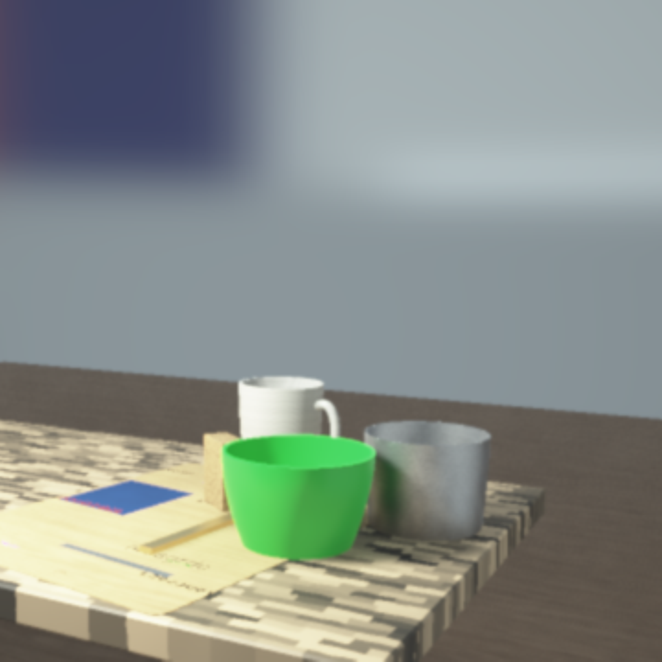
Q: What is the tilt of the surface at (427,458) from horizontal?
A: 89°
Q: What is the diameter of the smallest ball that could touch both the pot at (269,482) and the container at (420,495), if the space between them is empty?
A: 1.1 cm
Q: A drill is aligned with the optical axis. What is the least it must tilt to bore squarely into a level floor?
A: 85°
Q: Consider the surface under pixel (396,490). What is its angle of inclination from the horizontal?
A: 86°
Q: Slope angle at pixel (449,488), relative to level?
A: 87°
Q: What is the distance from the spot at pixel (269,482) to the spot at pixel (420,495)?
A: 15.4 cm
